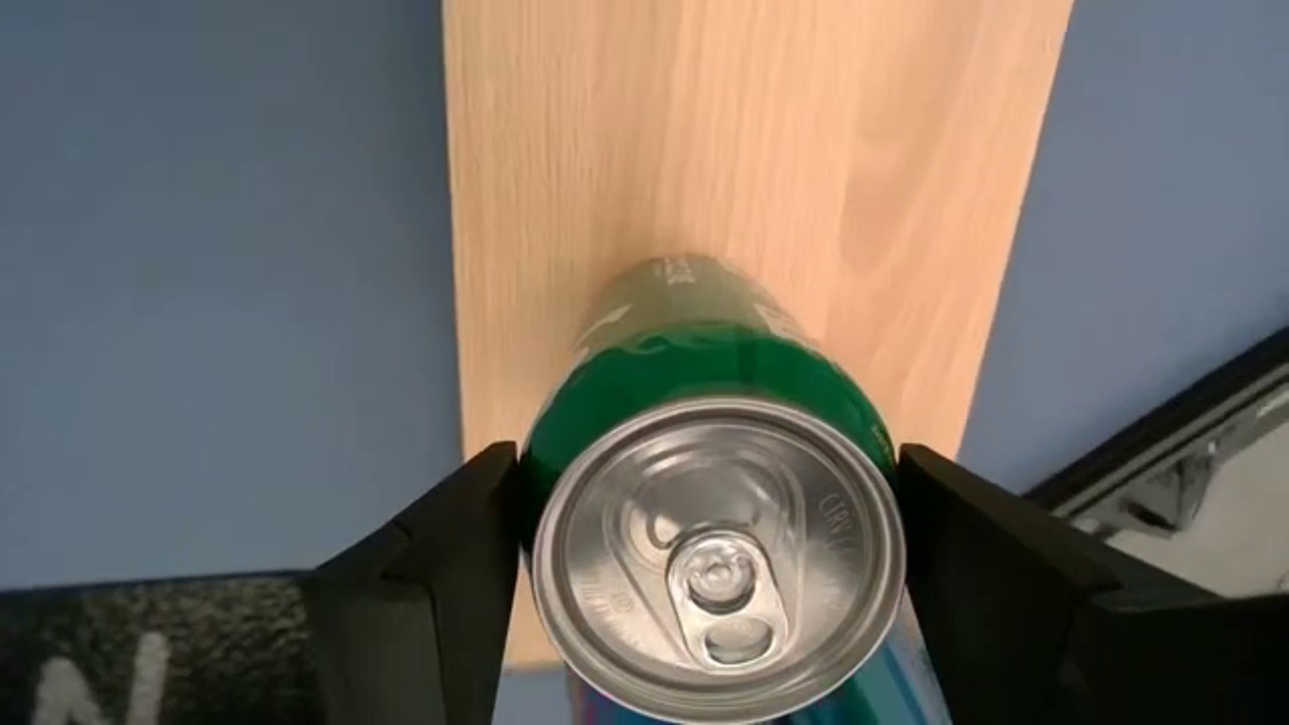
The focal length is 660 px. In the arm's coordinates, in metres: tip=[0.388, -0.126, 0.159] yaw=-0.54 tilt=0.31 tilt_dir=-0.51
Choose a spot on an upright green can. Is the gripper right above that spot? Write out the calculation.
Upright green can: pixel (709, 502)
Where the gripper would land: (713, 476)
Error right in the image ~ -0.008 m
Error up in the image ~ 0.007 m, after correcting for the viewing angle (in raw pixels, the point is below the landing spot)
Image right, in the arm's axes = (cos(yaw), sin(yaw)) = (cos(-0.54), sin(-0.54)) = (0.858, -0.514)
Image up, in the arm's axes = (-sin(yaw), cos(yaw)) = (0.514, 0.858)
Move = error right * image right + error up * image up = -0.008 * (0.858, -0.514) + 0.007 * (0.514, 0.858) = (-0.003, 0.010) m
Target = tip + move = (0.388, -0.126) + (-0.003, 0.010) = (0.385, -0.116) m
Length of the move = sqrt((-0.003)**2 + 0.010**2) = 0.010 m
Lined up (within 0.02 m)? 0.010 < 0.02, so yes
